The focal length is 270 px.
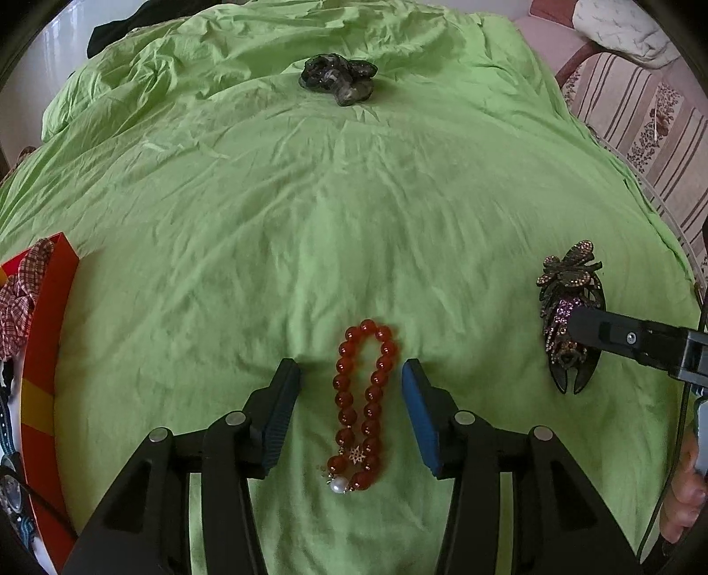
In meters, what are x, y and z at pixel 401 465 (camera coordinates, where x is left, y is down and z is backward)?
(-0.020, 0.068, -0.092)

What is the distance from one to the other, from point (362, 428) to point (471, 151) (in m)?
0.278

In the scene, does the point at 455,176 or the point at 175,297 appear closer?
the point at 175,297

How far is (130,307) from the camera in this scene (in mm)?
114

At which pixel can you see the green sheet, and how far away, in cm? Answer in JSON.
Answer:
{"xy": [354, 212], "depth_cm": 16.2}

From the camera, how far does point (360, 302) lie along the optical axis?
132 millimetres

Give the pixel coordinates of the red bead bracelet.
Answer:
(363, 406)

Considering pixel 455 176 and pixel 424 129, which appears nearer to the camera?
pixel 455 176

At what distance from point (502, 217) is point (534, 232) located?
32mm

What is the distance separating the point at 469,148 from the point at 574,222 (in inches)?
5.33

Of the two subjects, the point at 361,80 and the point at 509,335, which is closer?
the point at 509,335

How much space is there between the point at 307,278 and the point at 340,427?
73 mm

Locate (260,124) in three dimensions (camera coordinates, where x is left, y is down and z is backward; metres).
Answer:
(0.093, -0.175, -0.226)

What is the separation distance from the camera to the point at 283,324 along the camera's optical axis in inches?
4.81

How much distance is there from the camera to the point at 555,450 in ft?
0.167

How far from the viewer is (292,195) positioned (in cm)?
16.7

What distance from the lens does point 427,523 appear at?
7.6cm

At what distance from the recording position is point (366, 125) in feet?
0.774

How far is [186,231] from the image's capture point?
14.3cm
